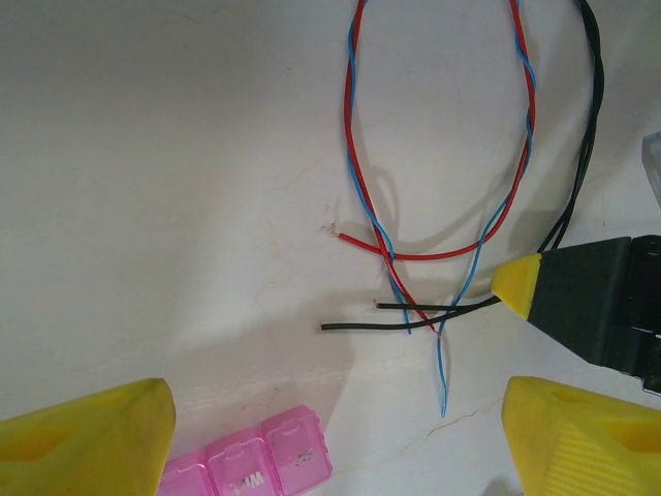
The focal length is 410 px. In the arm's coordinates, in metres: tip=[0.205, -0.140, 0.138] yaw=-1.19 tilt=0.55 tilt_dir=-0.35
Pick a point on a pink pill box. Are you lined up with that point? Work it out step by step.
Pink pill box: pixel (247, 460)
Where the gripper would land: (245, 306)
Offset right in the picture ≈ -0.004 m
Offset up in the picture ≈ -0.072 m
Picture right, in the arm's axes = (cos(yaw), sin(yaw)) = (cos(-1.19), sin(-1.19)) = (0.372, -0.928)
Picture up, in the arm's axes = (-sin(yaw), cos(yaw)) = (0.928, 0.372)
Move = offset right × picture right + offset up × picture up = -0.004 × (0.372, -0.928) + (-0.072) × (0.928, 0.372) = (-0.068, -0.023) m
Target = tip + move = (0.205, -0.140) + (-0.068, -0.023) = (0.137, -0.163) m
Length of the move = √((-0.068)² + (-0.023)²) = 0.072 m
Lined up (within 0.02 m)? 0.072 ≥ 0.02, so no
